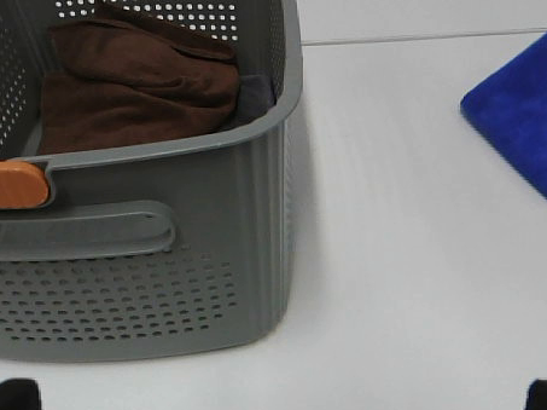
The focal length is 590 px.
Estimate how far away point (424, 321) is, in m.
0.433
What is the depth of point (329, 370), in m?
0.409
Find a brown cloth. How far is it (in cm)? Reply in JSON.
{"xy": [137, 85], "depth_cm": 57.0}
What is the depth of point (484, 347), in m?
0.417
